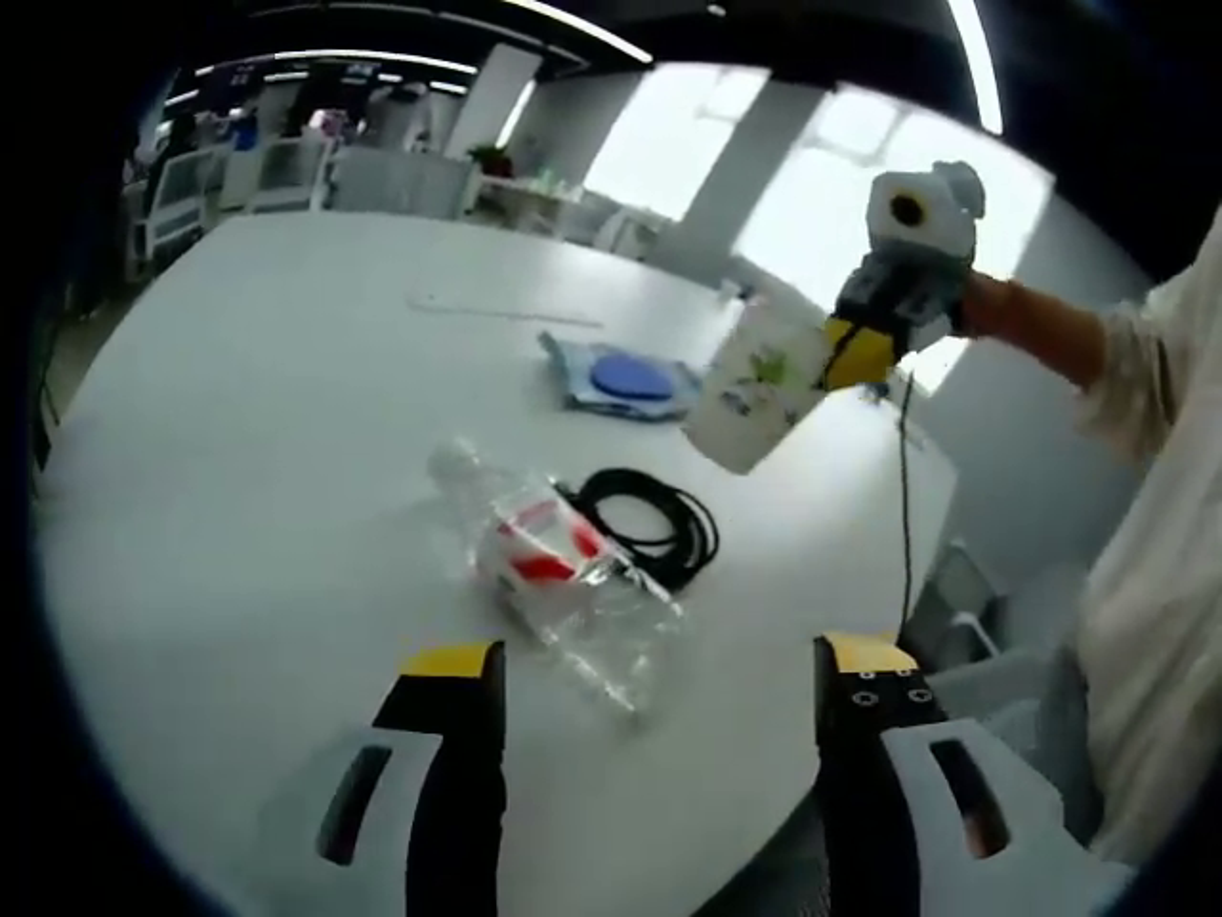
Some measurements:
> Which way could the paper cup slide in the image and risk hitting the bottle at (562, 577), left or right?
left
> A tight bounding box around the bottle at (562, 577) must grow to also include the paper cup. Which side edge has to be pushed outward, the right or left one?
right
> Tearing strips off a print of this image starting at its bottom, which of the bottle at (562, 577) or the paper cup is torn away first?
the bottle
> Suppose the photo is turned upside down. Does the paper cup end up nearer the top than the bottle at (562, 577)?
no
